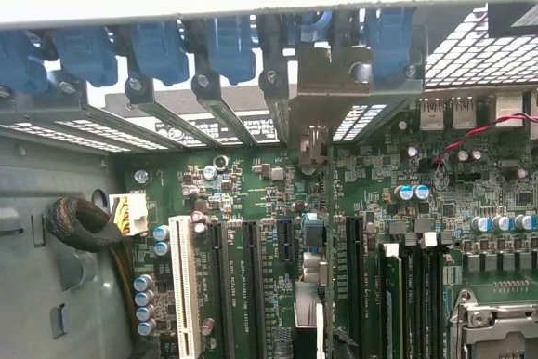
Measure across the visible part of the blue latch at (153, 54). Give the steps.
Real size ≈ 1.3 cm
Edge pixels: (136, 59), (182, 46)
Apparent size = √((182 − 136)² + (59 − 46)²) = 48 px
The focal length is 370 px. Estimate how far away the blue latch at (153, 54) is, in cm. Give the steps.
Depth = focal length × real size / apparent size = 370 × 1.3 / 48 = 10.0 cm
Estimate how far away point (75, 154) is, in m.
0.183
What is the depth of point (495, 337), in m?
0.220
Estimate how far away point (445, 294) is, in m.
0.222
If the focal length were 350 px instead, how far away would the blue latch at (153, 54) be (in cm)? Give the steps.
Depth = focal length × real size / apparent size = 350 × 1.3 / 48 = 9.5 cm
